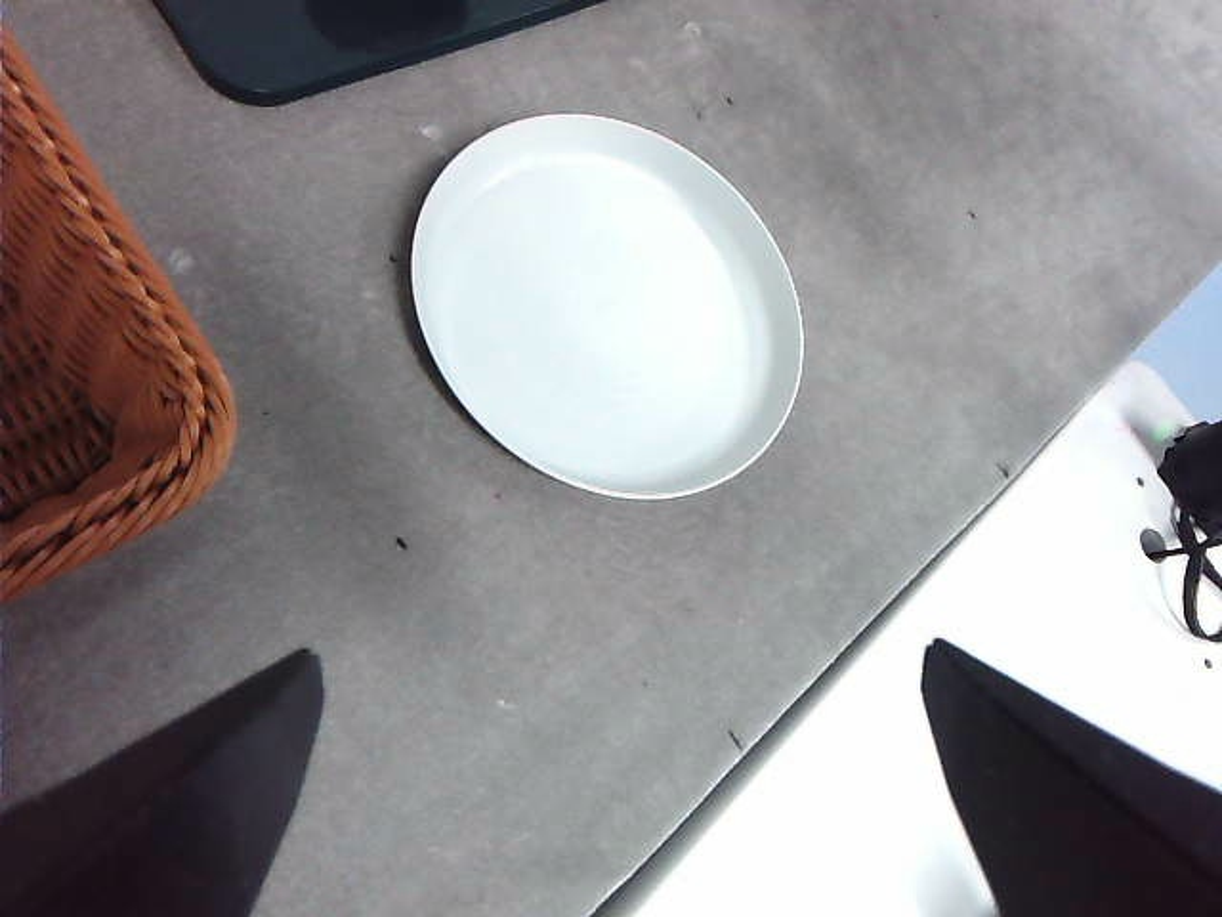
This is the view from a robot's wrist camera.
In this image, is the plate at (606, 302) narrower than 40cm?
yes

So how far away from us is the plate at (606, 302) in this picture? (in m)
about 0.400m

